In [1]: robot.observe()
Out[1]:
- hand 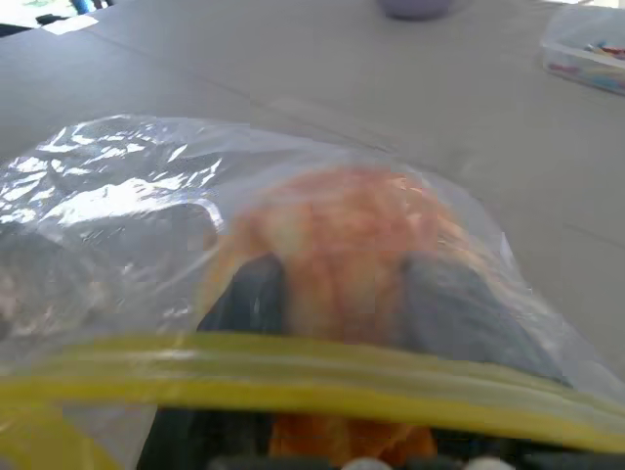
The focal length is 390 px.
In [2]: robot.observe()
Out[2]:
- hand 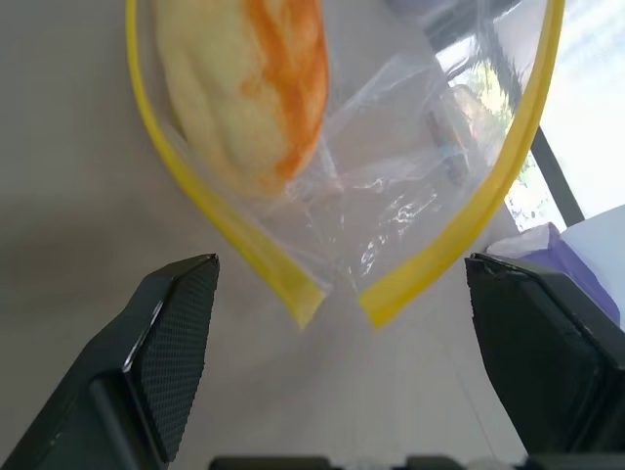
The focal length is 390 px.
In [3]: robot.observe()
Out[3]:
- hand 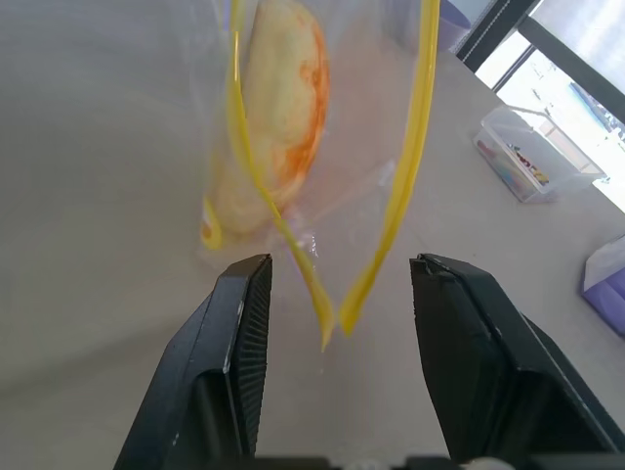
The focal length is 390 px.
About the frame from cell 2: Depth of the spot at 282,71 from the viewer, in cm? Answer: 11.1cm.
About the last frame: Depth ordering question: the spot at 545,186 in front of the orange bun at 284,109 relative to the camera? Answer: No.
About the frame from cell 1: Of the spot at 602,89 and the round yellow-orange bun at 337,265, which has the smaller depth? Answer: Closer: the round yellow-orange bun at 337,265
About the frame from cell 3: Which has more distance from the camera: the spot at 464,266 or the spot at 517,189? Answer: I'd go with the spot at 517,189.
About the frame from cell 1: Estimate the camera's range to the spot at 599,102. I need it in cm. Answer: Its depth is about 30.0cm.
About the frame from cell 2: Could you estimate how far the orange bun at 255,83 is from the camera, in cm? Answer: About 11.2cm.
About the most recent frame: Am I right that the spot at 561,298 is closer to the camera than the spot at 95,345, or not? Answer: No.
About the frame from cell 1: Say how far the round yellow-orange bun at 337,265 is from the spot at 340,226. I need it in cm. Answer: Roughly 1.4cm in a straight line.
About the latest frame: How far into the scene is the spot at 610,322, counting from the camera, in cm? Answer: It's about 30.1cm away.
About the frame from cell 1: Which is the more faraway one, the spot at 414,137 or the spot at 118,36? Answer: The spot at 118,36 is further away.
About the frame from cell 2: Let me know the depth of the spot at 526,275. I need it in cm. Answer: Depth: 7.6cm.
